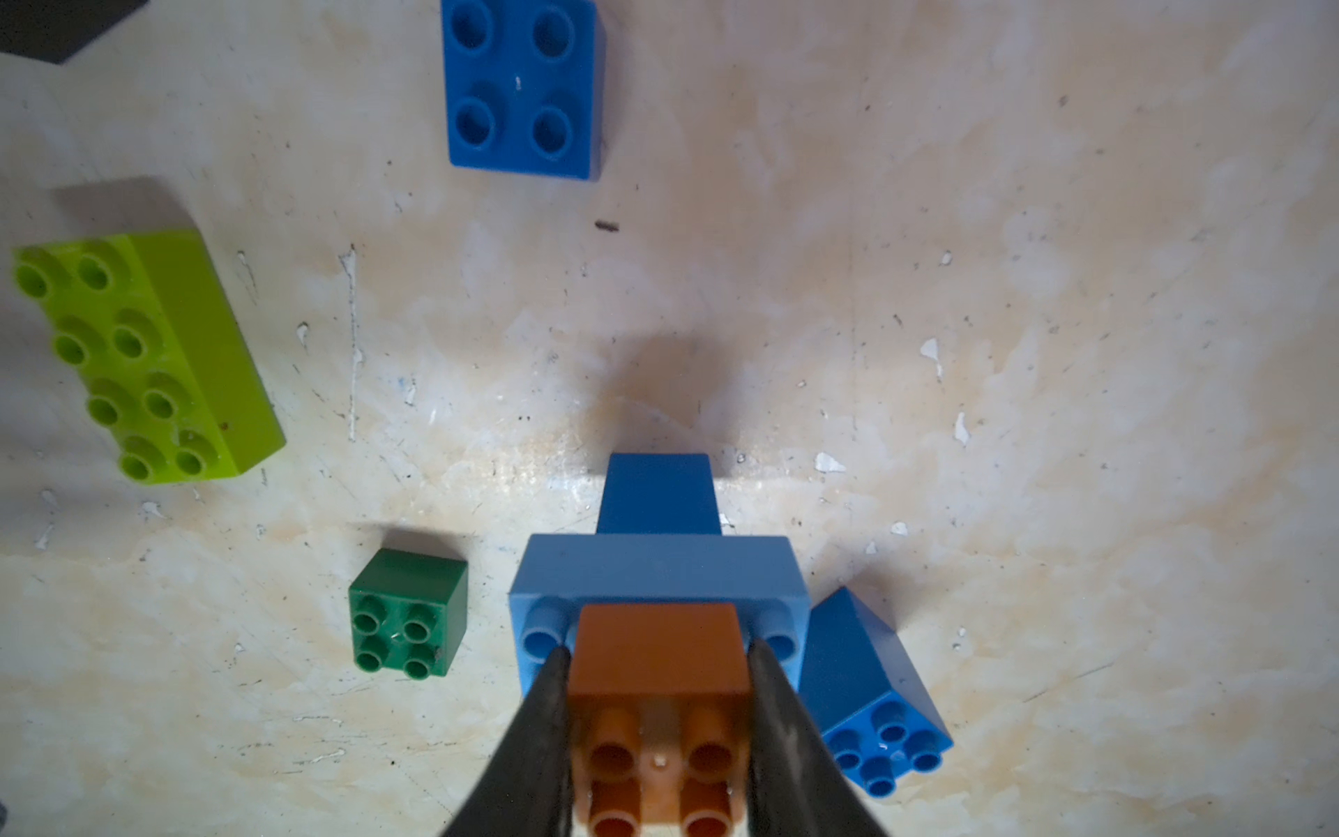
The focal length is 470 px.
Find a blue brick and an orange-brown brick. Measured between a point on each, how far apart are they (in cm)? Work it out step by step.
Blue brick: pixel (523, 50), depth: about 9.7 cm
Orange-brown brick: pixel (657, 681), depth: about 7.8 cm
Offset in the image plane: about 11.5 cm
Depth offset = 9.7 - 7.8 = 1.9 cm
Distance = sqrt(offset in the image plane^2 + depth offset^2) = sqrt(11.5^2 + 1.9^2) = 11.7 cm
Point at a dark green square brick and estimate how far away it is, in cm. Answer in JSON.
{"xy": [406, 594], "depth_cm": 15.2}
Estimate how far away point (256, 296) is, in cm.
13.7
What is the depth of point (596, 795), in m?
0.078
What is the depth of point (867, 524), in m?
0.159
